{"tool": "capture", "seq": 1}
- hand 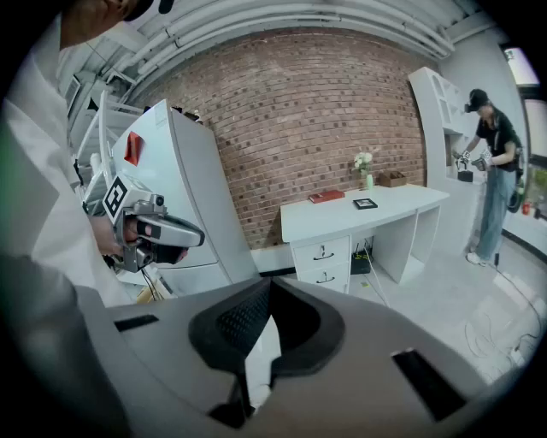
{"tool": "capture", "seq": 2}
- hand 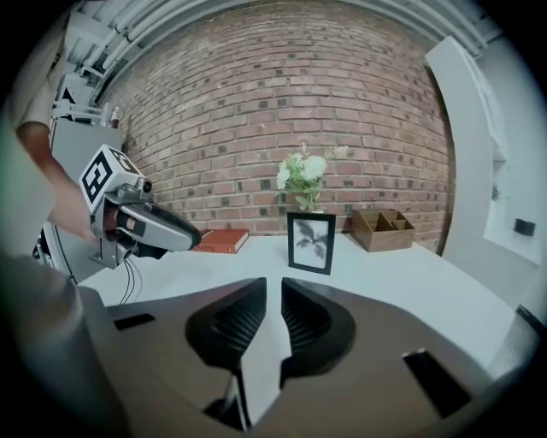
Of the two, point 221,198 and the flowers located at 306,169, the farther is point 221,198.
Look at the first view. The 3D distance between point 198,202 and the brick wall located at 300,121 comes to 0.96m.
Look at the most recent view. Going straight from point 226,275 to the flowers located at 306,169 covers 0.38m.
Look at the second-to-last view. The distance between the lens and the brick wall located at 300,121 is 0.89m.
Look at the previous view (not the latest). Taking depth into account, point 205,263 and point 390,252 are 1.39m apart.
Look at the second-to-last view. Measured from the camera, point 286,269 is 1.32m away.
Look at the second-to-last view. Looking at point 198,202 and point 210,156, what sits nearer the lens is point 198,202.
